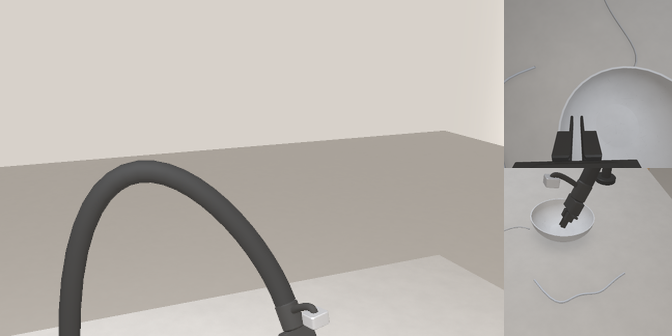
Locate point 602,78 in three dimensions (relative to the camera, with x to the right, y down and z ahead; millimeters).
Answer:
(24, -10, 159)

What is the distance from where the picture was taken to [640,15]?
0.23 m

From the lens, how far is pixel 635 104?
0.612ft

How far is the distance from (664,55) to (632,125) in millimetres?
162

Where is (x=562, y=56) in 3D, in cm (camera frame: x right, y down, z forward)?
(-6.4, -6.7, 21.2)

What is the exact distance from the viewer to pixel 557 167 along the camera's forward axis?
0.176 feet

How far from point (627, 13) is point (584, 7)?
0.356 ft

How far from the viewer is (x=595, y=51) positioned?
0.21 metres

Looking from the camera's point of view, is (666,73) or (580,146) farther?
(666,73)

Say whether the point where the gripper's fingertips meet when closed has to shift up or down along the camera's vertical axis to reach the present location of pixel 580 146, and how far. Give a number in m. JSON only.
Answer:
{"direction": "down", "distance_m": 0.064}

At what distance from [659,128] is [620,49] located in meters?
0.17

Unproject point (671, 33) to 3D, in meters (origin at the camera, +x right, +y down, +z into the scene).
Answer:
(0.181, -0.111, 0.217)

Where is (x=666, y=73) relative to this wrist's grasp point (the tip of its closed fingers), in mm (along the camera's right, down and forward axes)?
(175, -71, 87)

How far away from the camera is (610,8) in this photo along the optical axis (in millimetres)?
231

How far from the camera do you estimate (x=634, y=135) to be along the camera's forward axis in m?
0.18

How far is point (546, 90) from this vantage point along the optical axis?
0.652ft

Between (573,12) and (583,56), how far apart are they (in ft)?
0.42

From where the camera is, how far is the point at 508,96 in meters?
0.20

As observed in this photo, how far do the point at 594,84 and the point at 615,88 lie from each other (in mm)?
46

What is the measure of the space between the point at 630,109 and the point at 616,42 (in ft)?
0.50

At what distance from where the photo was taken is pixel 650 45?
0.21m
